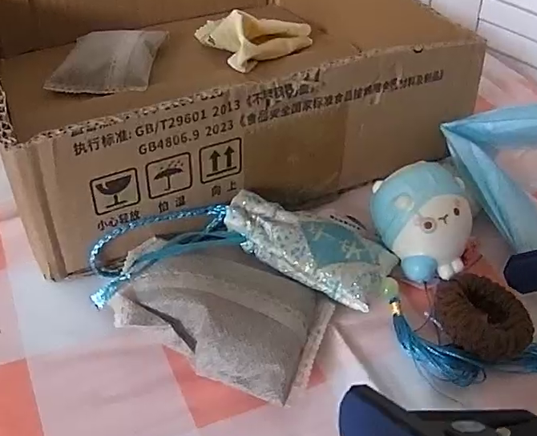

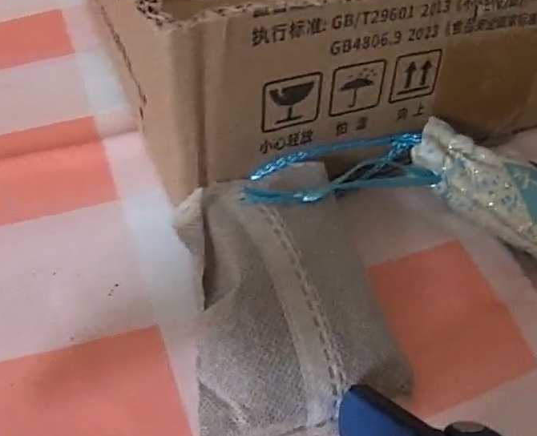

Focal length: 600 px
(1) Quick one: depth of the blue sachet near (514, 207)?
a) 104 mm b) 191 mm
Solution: b
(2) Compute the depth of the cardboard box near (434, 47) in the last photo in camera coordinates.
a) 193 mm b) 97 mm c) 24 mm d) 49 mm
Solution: a
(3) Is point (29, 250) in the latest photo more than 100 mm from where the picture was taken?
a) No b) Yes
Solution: b
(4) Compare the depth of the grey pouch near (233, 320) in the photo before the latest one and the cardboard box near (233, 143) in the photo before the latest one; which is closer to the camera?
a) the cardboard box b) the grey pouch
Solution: b
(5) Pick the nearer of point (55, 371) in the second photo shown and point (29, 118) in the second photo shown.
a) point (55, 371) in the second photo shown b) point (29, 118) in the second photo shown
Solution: a
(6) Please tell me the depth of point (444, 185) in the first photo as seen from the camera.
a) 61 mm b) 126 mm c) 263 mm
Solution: c
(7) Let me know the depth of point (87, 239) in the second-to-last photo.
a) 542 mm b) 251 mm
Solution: b
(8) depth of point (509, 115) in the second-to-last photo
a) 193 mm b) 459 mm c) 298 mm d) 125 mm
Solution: c
